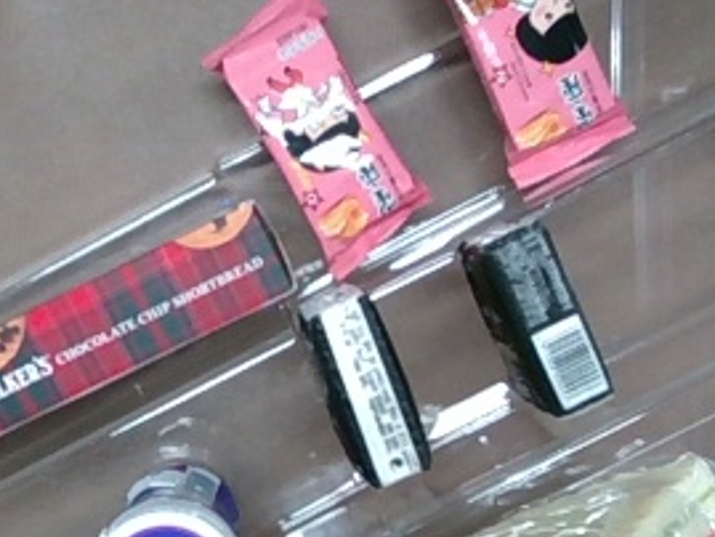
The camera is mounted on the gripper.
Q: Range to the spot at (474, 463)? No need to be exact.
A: 53 centimetres
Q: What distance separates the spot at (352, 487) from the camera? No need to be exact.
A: 52 centimetres
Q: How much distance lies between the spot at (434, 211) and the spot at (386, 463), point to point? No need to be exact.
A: 18 centimetres
